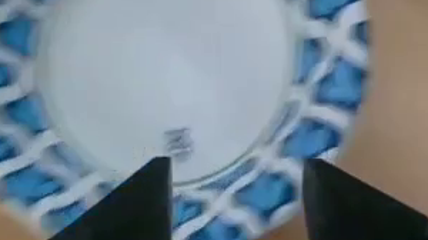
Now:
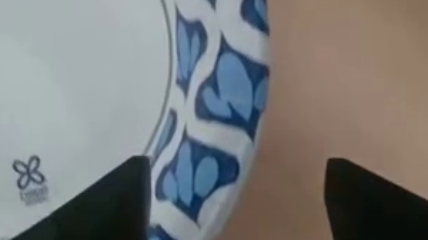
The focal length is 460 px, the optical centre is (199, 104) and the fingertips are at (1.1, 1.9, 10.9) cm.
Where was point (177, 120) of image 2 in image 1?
[295, 106]
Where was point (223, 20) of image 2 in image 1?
[336, 38]
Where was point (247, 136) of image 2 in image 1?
[349, 117]
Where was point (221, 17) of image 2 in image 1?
[335, 36]
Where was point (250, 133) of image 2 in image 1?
[352, 116]
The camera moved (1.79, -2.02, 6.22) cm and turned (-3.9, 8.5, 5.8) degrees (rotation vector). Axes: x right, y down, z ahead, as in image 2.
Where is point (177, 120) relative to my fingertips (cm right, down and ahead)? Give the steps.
Same point in image 1: (295, 106)
Lens distortion: small
Corrected for the turn = (295, 106) rotated by (3.9, -8.5, -5.8) degrees = (224, 69)
Parallax in y = 69 - 120 = -51 px
Pixels from centre = 69 - 104 = -35 px
Depth = (focal length * move down - pixels from centre * move ahead) / parallax = (460 * (-2.02) - (-35) * 6.22) / (-51) = (-929.2 - (-217.7)) / (-51) = -711.5 / (-51) = 14.0 cm
Right of the camera = (x - centre x) * depth / focal length = (177 - 199) * 14.0 / 460 = -0.7 cm
Down from the camera = (y - centre y) * depth / focal length = (120 - 104) * 14.0 / 460 = 0.5 cm
Offset = (right, down, depth) - fingertips = (-0.7, 0.5, 14.0) - (1.1, 1.9, 10.9) = (-1.8, -1.4, 3.1) cm
Would the fingertips close on that exact spot? no
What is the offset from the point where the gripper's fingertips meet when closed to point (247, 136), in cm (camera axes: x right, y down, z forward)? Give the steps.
Same point in image 1: (349, 117)
Lens distortion: small
Corrected for the turn = (349, 117) rotated by (3.9, -8.5, -5.8) degrees = (276, 74)
Parallax in y = 74 - 136 = -62 px
Pixels from centre = 74 - 104 = -30 px
Depth = (focal length * move down - pixels from centre * move ahead) / parallax = (460 * (-2.02) - (-30) * 6.22) / (-62) = (-929.2 - (-186.6)) / (-62) = -742.6 / (-62) = 12.0 cm
Right of the camera = (x - centre x) * depth / focal length = (247 - 199) * 12.0 / 460 = 1.3 cm
Down from the camera = (y - centre y) * depth / focal length = (136 - 104) * 12.0 / 460 = 0.8 cm
Offset = (right, down, depth) - fingertips = (1.3, 0.8, 12.0) - (1.1, 1.9, 10.9) = (0.2, -1.1, 1.1) cm
Would the fingertips close on that exact spot? maybe
